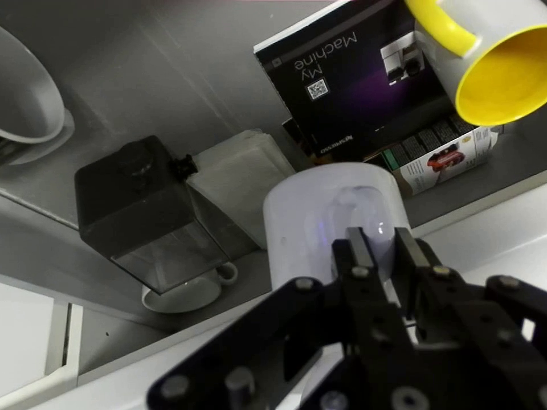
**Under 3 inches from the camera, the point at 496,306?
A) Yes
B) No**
B

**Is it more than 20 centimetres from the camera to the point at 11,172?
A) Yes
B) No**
A

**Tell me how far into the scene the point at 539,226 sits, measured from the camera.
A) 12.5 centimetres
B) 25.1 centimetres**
B

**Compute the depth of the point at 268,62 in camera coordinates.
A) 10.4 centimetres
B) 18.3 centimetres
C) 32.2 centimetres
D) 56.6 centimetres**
C

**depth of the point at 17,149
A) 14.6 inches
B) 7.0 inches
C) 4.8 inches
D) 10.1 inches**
D

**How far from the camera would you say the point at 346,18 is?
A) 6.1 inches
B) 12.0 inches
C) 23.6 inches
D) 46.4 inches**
B

